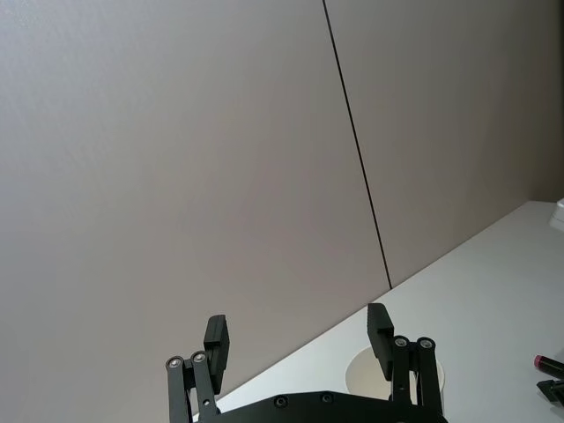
How far away from the viewer does the point at (237, 373) sit? A rough figure will do. Say it as you would aloud.
fifty centimetres

Which lies at the greater depth: the point at (286, 150) or the point at (378, 281)?
the point at (378, 281)

Between the point at (334, 30) and the point at (286, 150), what's the distance? A rough figure will do. Say it as you would aloud.
nineteen centimetres

